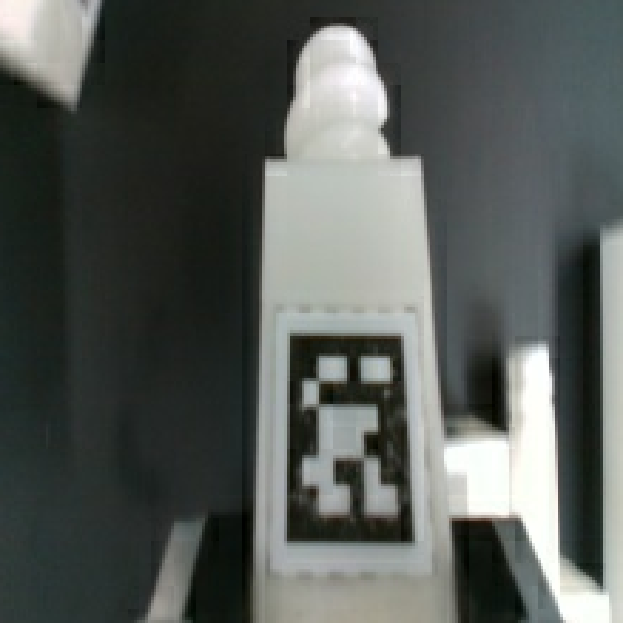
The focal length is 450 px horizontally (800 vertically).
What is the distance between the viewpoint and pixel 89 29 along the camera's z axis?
6.46 inches

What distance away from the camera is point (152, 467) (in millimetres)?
163

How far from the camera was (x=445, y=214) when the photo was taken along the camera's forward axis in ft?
0.555

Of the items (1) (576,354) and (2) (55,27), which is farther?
(1) (576,354)

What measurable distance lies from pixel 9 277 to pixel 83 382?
3.4 cm

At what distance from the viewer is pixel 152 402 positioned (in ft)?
0.536

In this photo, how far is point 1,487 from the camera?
0.527 ft

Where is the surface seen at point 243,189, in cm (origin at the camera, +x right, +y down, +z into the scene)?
(-2.5, -2.5, 16.6)

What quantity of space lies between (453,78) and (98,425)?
0.490 feet

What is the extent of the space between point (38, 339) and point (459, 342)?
0.503ft

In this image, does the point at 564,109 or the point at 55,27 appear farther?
the point at 564,109

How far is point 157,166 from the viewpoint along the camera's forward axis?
16.5cm

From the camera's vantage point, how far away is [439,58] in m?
0.170

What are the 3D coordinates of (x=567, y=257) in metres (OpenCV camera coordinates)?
(0.097, -0.012, 0.171)

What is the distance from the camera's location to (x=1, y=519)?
0.527 ft

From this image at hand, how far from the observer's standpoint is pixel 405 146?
16.9 cm

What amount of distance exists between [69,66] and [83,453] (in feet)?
0.253

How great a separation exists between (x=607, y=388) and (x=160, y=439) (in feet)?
0.547

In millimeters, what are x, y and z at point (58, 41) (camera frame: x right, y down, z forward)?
(-84, -51, 150)

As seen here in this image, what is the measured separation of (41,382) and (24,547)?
0.110 feet
